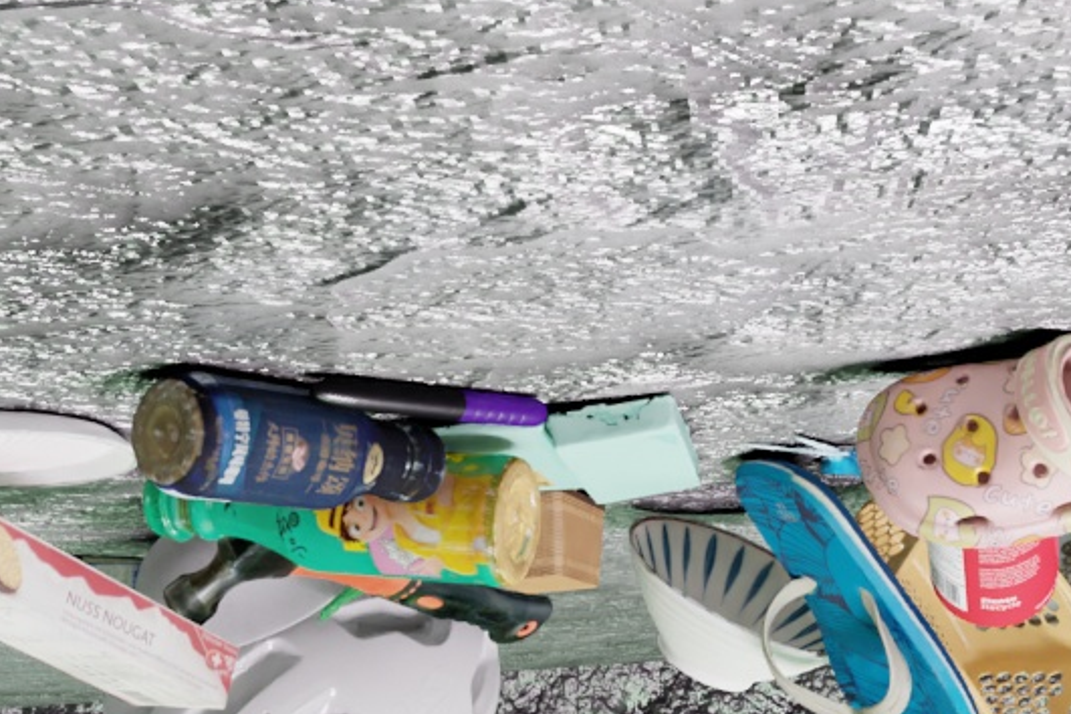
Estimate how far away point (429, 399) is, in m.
0.864
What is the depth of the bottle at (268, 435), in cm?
85.5
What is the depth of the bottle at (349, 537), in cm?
97.0
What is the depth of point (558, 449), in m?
1.000
